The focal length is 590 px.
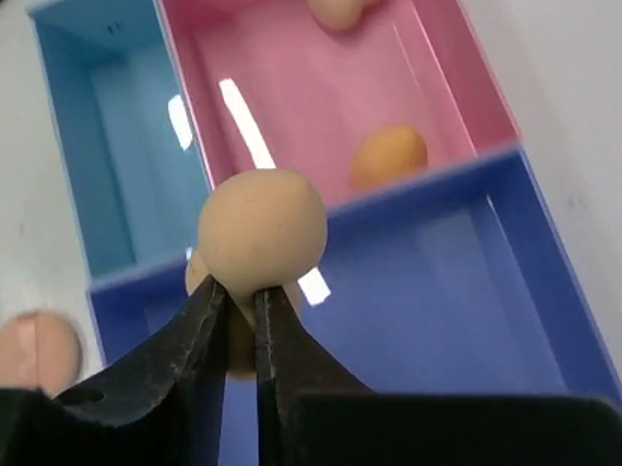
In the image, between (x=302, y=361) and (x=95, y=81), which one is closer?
(x=302, y=361)

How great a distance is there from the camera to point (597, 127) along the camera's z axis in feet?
1.16

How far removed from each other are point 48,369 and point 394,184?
23.4 centimetres

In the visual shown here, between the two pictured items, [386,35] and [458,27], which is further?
[386,35]

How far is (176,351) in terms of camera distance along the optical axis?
9.3 centimetres

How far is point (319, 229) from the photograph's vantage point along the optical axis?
0.448 ft

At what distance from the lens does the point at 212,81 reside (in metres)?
0.38

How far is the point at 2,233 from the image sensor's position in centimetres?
37.6

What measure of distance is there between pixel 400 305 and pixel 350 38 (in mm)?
169

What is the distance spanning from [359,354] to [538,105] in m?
0.18

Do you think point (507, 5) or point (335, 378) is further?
point (507, 5)

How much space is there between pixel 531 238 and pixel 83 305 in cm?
26.3

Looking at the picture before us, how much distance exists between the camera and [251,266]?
130 mm

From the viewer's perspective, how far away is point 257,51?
377 mm

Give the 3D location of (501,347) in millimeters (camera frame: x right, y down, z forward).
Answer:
(104, 63, 334)

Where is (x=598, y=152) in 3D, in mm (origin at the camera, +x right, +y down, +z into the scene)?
(165, -47, 350)

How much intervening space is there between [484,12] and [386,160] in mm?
132

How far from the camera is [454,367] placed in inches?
13.15

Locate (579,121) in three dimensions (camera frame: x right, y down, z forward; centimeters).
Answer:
(15.7, -6.6, 35.4)

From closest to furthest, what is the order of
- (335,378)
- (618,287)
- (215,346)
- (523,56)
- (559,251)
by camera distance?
1. (335,378)
2. (215,346)
3. (559,251)
4. (618,287)
5. (523,56)

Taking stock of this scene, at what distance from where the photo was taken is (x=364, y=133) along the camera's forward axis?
1.185ft

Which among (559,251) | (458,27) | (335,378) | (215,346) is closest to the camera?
(335,378)

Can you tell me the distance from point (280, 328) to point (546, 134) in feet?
0.98
